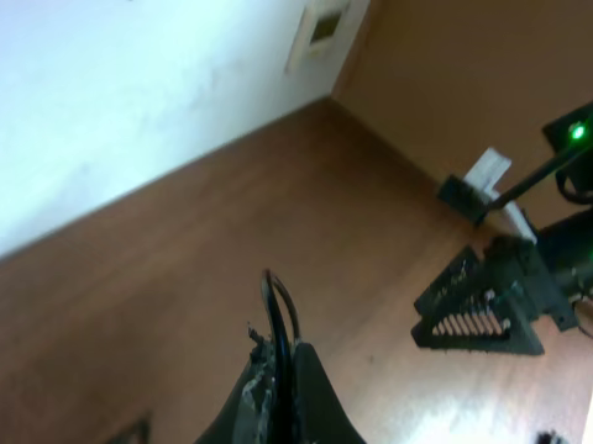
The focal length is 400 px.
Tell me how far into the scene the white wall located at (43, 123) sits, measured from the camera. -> Close to 18.0 inches.
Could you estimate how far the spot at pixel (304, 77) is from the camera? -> Estimated at 34.6 inches.
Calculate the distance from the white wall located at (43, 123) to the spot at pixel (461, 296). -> Close to 18.7 inches.
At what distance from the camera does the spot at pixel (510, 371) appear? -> Roughly 27.4 inches from the viewpoint.
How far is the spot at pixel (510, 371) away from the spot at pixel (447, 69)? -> Roughly 23.5 inches in a straight line.
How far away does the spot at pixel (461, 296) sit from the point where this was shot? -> 10.8 inches from the camera.
